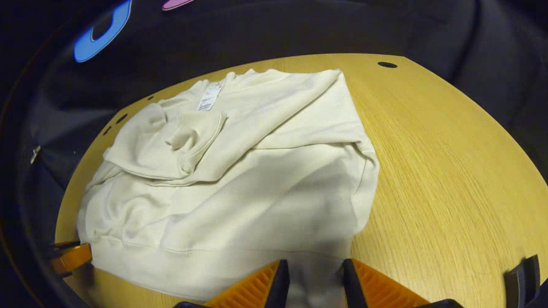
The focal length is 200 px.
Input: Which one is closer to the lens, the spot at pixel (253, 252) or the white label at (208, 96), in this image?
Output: The spot at pixel (253, 252).
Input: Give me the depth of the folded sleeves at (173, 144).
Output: 0.224 m.
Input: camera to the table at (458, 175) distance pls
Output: 0.152 m.
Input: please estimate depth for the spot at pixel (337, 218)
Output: 0.147 m.
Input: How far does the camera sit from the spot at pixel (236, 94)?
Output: 0.386 m.
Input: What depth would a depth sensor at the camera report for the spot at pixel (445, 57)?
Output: 0.427 m.
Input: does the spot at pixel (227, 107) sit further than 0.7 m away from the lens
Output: No.
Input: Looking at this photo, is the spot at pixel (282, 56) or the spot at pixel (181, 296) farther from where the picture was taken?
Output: The spot at pixel (282, 56).
